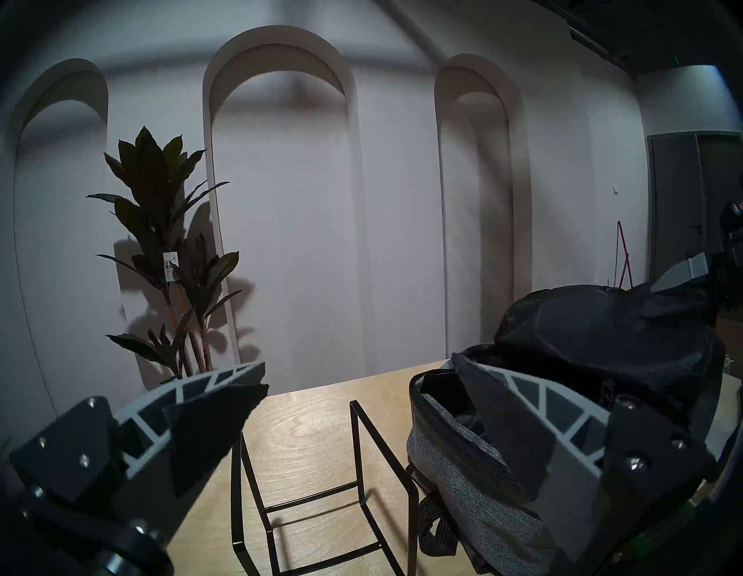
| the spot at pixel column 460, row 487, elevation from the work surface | 76 mm |
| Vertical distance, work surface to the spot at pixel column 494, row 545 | 42 mm |
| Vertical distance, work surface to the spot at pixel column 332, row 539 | 0 mm |
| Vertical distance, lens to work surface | 297 mm |
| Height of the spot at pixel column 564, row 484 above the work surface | 234 mm |
